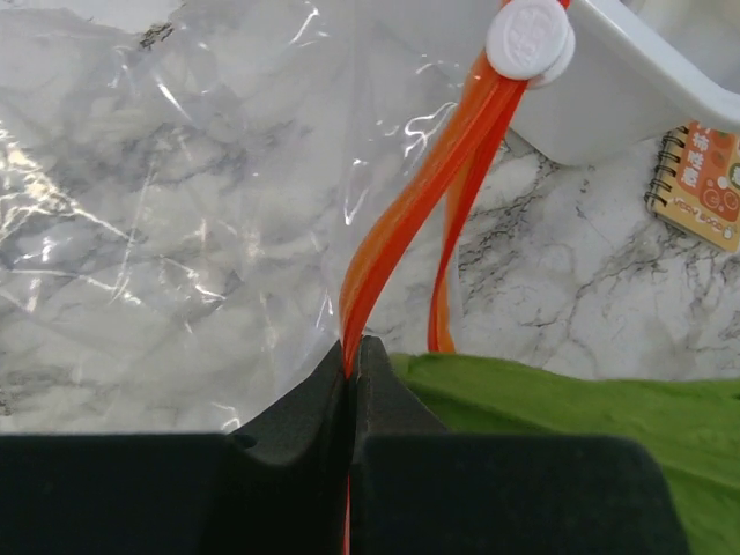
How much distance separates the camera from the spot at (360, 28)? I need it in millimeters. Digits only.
345

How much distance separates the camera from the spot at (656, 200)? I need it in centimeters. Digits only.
36.6

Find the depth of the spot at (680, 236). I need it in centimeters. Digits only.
37.7

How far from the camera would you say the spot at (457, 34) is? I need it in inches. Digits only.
14.2

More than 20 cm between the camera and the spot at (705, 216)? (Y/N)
Y

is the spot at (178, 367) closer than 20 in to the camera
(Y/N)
Y

